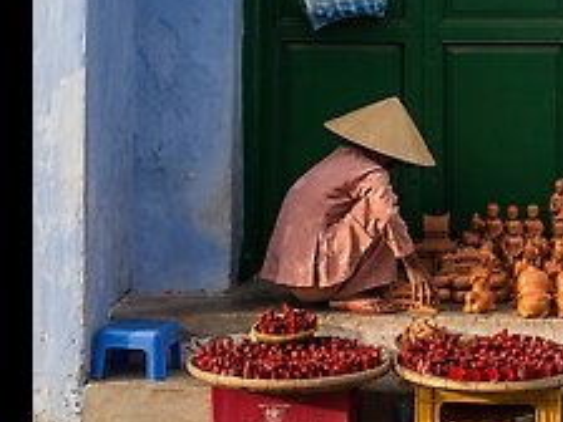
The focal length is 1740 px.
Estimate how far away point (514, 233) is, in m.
7.47
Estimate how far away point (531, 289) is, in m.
6.91
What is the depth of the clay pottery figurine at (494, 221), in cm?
753.9
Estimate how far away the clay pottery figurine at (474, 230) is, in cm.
756.2
